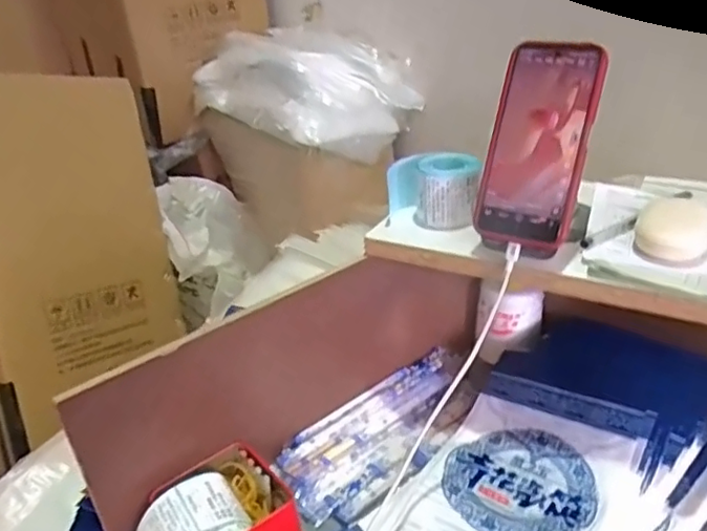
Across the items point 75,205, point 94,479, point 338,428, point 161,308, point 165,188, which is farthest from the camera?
point 165,188

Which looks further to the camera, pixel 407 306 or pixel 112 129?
pixel 112 129

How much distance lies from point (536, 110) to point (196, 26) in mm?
1140

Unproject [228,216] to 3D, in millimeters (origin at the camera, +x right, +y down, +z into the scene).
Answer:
(-301, -117, 1523)

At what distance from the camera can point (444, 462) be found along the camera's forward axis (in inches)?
22.20

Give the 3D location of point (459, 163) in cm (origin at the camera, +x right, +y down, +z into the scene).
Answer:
(10.2, -9.8, 60.6)

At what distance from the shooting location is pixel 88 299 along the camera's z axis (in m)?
1.12

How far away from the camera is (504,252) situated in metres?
0.54

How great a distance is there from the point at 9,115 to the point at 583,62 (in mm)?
821

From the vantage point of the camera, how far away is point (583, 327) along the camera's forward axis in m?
0.74

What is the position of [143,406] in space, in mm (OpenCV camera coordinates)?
(-170, 114, 513)

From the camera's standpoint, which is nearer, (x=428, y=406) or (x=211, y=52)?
(x=428, y=406)

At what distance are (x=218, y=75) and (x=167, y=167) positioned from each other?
0.27 m

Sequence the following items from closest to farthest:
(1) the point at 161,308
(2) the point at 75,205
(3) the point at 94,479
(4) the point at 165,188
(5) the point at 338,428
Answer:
1. (3) the point at 94,479
2. (5) the point at 338,428
3. (2) the point at 75,205
4. (1) the point at 161,308
5. (4) the point at 165,188

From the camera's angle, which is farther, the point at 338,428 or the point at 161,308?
the point at 161,308

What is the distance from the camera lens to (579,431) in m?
0.57

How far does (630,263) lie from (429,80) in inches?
59.26

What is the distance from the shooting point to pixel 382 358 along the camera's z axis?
26.67 inches

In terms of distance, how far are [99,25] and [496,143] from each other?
5.125 ft

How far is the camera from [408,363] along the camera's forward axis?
0.71 m

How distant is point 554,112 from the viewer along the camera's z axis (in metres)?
0.52

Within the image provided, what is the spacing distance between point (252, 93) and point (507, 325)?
2.688ft

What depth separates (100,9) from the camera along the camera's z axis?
173.2 centimetres
